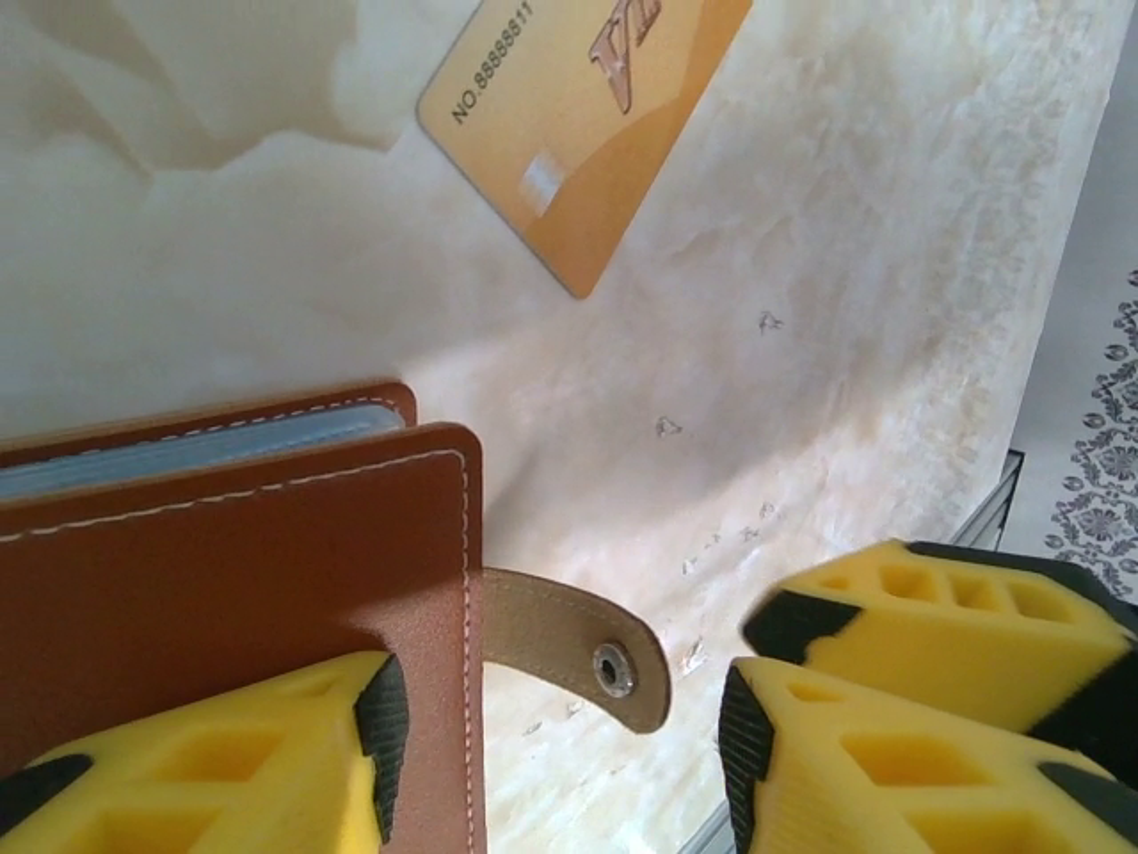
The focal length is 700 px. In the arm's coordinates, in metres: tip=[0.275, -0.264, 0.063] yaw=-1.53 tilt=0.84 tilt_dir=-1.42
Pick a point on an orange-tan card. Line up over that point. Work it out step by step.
Orange-tan card: at (578, 125)
Where the gripper would land: (489, 641)
Gap right in the image ≈ 0.053 m
Gap up in the image ≈ 0.072 m
Image right, in the arm's axes = (cos(yaw), sin(yaw)) = (cos(-1.53), sin(-1.53)) = (0.041, -0.999)
Image up, in the arm's axes = (-sin(yaw), cos(yaw)) = (0.999, 0.041)
Move = gap right × image right + gap up × image up = 0.053 × (0.041, -0.999) + 0.072 × (0.999, 0.041) = (0.074, -0.050) m
Target = tip + move = (0.275, -0.264) + (0.074, -0.050) = (0.349, -0.314) m
Distance to move = √(0.074² + (-0.050)²) = 0.089 m
Lined up before moving (within 0.02 m)? 0.089 ≥ 0.02, so no
